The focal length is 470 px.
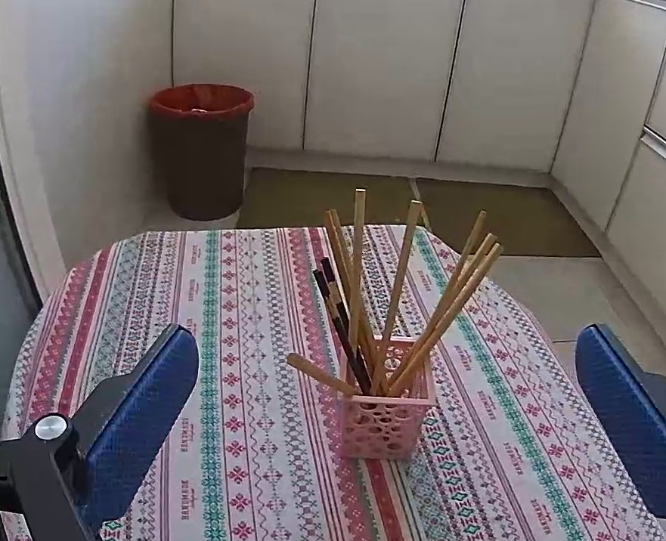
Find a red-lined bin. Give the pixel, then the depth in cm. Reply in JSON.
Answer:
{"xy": [201, 149], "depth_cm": 104.8}

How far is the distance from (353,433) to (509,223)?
1048 millimetres

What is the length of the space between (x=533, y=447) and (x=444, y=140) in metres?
1.087

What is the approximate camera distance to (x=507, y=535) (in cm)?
35.2

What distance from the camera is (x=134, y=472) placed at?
0.084 metres

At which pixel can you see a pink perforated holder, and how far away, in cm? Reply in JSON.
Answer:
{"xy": [386, 418], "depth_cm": 37.7}

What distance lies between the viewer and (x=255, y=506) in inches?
14.66

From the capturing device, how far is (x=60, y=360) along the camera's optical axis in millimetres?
461

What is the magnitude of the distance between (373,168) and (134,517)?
122.3cm

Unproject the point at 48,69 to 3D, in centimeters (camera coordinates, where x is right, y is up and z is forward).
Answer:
(-45.1, 28.4, 57.2)

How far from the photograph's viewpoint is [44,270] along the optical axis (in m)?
0.492

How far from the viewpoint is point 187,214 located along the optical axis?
1179 millimetres

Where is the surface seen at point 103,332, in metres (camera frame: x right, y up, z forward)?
(-0.278, -0.083, 0.513)

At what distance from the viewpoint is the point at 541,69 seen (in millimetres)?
1175

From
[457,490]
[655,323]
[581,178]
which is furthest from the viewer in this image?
[581,178]

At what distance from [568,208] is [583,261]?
0.887 feet

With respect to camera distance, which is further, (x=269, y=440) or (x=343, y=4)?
(x=343, y=4)

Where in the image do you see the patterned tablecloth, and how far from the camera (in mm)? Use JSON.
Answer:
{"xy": [269, 508], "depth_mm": 372}

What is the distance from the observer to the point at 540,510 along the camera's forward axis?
1.208 feet

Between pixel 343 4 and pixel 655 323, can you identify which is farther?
pixel 343 4
